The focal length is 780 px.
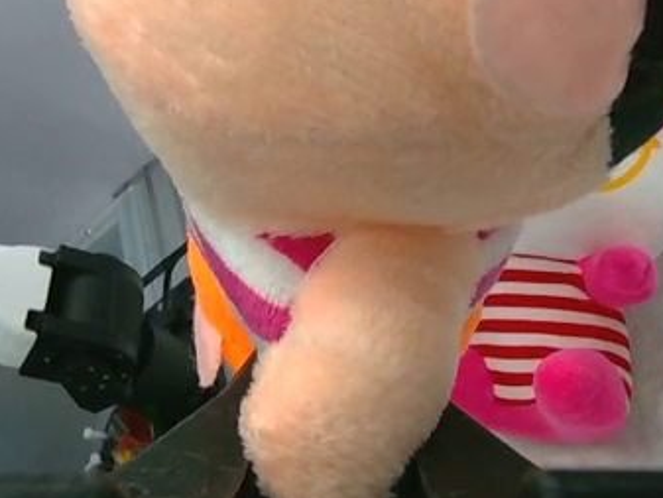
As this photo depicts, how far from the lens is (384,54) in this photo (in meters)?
0.071

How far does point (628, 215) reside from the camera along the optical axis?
36.2 cm

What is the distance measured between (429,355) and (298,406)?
1.6cm

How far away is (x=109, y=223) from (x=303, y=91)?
750 mm

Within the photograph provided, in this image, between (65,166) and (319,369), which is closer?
(319,369)

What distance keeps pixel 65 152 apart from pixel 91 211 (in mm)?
78

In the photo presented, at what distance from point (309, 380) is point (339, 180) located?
0.023 m

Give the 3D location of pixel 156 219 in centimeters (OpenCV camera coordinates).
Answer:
(-16.6, -2.8, 73.6)

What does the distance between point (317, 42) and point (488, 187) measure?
0.087 ft

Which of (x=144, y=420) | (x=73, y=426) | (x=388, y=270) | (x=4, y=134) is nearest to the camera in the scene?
(x=388, y=270)

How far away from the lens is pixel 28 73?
2.268ft

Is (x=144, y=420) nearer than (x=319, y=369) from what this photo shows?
No

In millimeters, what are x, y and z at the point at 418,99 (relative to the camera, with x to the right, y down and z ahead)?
(8, -14, 74)

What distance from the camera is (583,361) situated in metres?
0.335

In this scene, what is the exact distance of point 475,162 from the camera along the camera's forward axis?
0.081 m

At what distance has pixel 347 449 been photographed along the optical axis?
85mm

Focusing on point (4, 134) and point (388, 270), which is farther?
point (4, 134)

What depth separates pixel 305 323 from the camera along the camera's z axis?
9.2 cm

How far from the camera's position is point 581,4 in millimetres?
71

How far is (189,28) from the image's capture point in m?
0.073

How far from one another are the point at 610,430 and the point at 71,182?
0.598 meters

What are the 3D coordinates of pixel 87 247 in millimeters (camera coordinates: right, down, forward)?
(-248, -2, 790)

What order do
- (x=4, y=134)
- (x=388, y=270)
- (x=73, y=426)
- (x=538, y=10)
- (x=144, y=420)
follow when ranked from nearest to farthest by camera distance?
(x=538, y=10) → (x=388, y=270) → (x=144, y=420) → (x=73, y=426) → (x=4, y=134)
